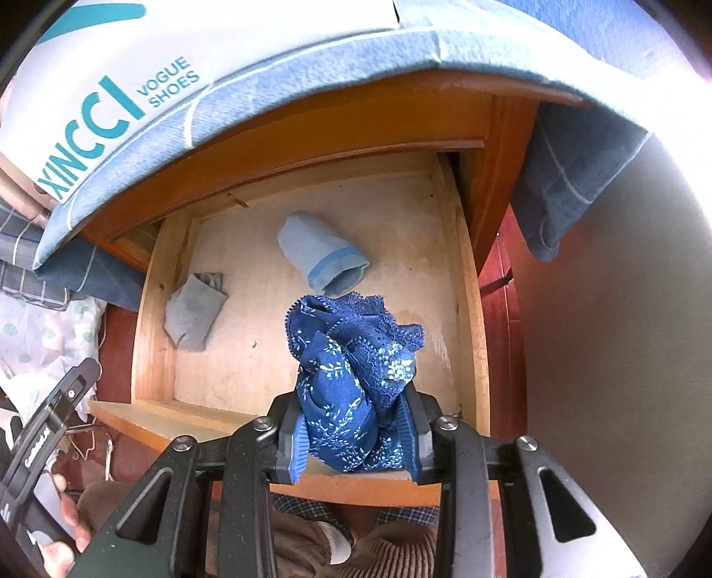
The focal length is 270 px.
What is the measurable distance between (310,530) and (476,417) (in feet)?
1.152

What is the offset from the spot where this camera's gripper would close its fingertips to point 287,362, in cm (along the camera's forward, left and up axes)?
(13.8, 6.9, -2.5)

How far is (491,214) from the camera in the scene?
196mm

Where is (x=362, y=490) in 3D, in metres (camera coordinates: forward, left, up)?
(0.104, -0.004, -0.086)

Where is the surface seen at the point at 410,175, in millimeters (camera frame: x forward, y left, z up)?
(298, -67, 153)

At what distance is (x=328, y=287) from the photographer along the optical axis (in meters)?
0.270

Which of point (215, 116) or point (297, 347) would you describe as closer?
point (215, 116)

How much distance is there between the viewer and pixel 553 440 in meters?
0.228

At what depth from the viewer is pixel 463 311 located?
0.197m

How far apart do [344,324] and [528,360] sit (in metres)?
0.358

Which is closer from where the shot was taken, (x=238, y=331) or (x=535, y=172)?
(x=535, y=172)

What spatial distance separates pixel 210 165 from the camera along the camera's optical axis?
146 millimetres

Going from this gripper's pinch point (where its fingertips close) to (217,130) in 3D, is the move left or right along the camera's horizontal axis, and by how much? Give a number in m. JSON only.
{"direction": "left", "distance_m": 0.048}

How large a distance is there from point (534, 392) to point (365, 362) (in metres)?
0.345

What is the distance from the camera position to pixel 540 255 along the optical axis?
182 mm

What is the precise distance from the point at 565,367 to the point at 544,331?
70 millimetres

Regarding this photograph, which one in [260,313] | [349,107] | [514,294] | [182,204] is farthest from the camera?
[514,294]

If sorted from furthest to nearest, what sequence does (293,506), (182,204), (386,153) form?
(293,506), (182,204), (386,153)

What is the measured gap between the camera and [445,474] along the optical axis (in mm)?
61

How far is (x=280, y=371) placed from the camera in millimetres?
266

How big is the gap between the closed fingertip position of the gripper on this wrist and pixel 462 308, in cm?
11.8

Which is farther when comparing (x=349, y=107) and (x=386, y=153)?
(x=386, y=153)

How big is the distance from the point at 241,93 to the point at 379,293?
0.720 feet

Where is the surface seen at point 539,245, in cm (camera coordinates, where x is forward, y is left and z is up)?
(17.6, -14.6, 4.5)

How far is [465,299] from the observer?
0.188 meters

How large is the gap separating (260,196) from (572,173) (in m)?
0.346

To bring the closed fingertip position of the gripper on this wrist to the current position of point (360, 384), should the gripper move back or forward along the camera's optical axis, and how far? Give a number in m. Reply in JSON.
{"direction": "back", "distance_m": 0.039}
